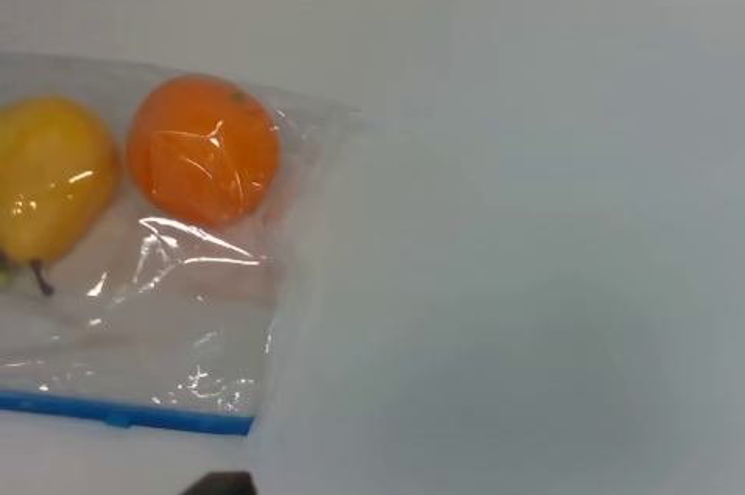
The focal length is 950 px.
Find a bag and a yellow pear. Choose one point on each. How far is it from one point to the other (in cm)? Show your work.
Bag: pixel (147, 245), depth ~ 50.4 cm
Yellow pear: pixel (60, 164), depth ~ 48.1 cm
Offset in the image plane ~ 5.2 cm
Depth offset = 50.4 - 48.1 = 2.3 cm
Distance = sqrt(offset in the image plane**2 + depth offset**2) = sqrt(5.2**2 + 2.3**2) = 5.7 cm
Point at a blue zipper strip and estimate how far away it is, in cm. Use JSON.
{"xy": [122, 416], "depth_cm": 44.0}
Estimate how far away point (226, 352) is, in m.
0.465
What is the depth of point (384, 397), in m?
0.450
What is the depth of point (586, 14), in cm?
66.0
